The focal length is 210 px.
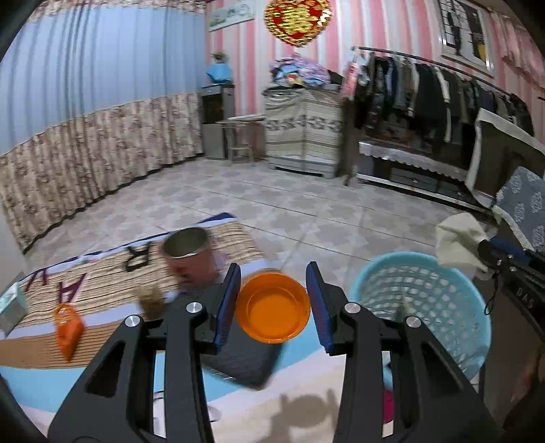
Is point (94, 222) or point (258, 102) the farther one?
point (258, 102)

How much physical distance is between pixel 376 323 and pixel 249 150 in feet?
8.38

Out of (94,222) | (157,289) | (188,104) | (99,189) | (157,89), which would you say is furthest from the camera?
(188,104)

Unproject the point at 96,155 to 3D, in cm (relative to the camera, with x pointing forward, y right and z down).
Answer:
(155.7, -183.2, -64.4)

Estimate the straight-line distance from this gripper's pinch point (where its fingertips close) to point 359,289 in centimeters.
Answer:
17.6

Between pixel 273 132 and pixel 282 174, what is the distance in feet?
1.48

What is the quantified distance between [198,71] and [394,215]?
9.616ft

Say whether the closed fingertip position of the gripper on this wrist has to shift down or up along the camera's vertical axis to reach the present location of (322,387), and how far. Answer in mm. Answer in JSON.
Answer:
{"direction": "down", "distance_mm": 139}

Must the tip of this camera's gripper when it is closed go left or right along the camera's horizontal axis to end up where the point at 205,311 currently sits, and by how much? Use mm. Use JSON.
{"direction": "left", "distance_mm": 25}

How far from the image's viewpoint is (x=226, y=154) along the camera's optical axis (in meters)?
2.64

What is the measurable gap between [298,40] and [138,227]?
2.49m

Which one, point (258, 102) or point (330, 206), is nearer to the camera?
point (330, 206)

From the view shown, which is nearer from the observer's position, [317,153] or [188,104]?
[317,153]

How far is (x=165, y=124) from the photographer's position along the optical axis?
2.21 meters

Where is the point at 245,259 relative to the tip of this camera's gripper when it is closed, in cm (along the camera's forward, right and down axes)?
(20.3, -4.3, 3.4)

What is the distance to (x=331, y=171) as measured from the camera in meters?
1.95

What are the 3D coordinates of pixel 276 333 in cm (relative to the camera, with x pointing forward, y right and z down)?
(9.7, 0.2, 6.1)

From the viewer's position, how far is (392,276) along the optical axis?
311mm

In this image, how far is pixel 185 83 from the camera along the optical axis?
220.1cm

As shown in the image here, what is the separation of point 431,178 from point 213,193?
200.3 centimetres

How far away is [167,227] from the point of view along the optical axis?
1.29 m

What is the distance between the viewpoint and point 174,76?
202.3 cm

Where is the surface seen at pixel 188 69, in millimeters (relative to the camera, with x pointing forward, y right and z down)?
(2139, -1122, -1961)

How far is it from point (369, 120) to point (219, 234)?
1.63m

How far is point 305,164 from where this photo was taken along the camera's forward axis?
6.614 ft

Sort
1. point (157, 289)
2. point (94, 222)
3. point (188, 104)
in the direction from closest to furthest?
point (157, 289), point (94, 222), point (188, 104)

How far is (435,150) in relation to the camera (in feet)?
4.33
